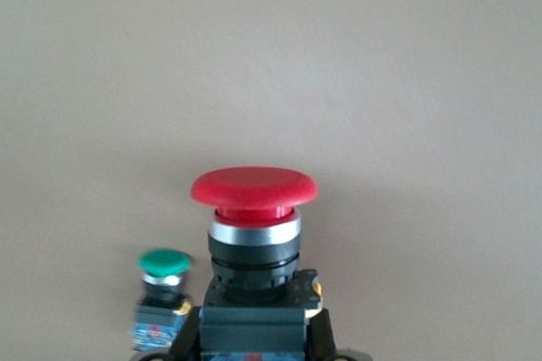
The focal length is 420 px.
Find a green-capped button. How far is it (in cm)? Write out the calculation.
Position in the image: (164, 261)
Edge pixels: (139, 263), (189, 263)
Apparent span = 189 − 139 = 50 px
Actual span ≈ 3.9 cm
Depth = focal length × actual span / apparent span = 420 × 3.9 / 50 = 32.8 cm
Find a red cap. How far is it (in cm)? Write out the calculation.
Position in the image: (247, 195)
Edge pixels: (192, 197), (314, 197)
Apparent span = 314 − 192 = 122 px
Actual span ≈ 3.8 cm
Depth = focal length × actual span / apparent span = 420 × 3.8 / 122 = 13.1 cm
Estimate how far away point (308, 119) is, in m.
0.335
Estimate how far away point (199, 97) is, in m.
0.335
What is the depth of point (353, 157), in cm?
33.8
